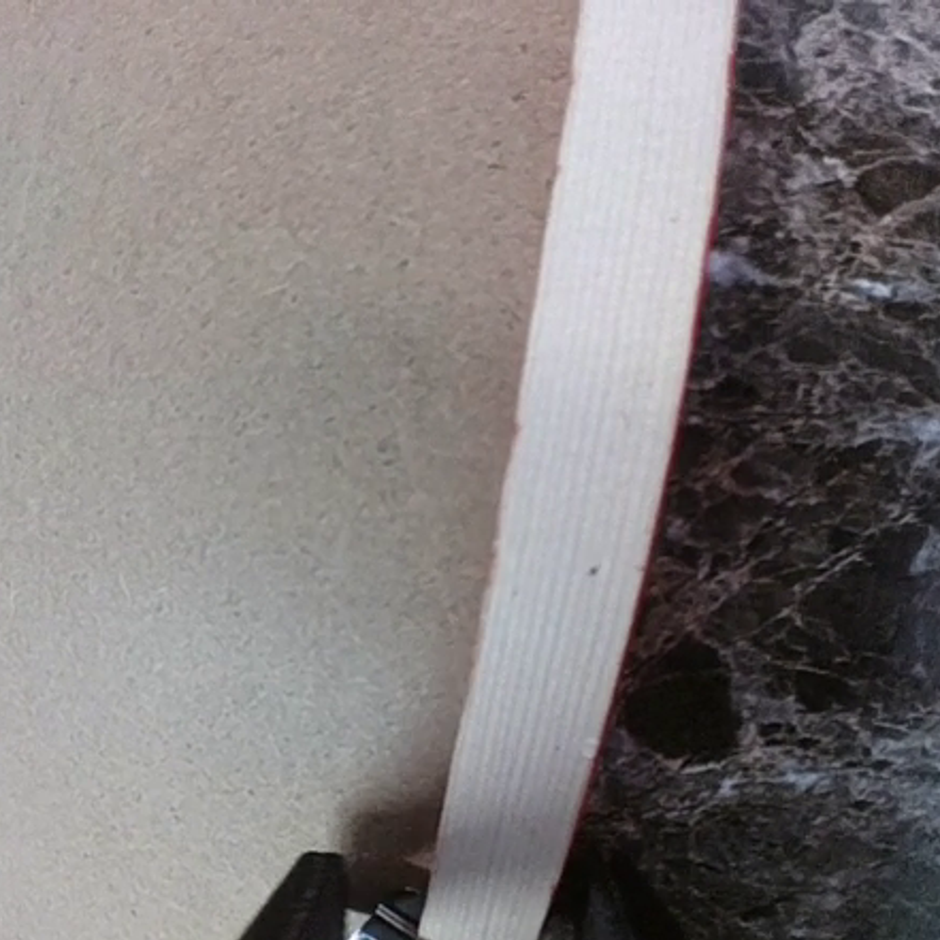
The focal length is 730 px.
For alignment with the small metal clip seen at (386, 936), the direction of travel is left.
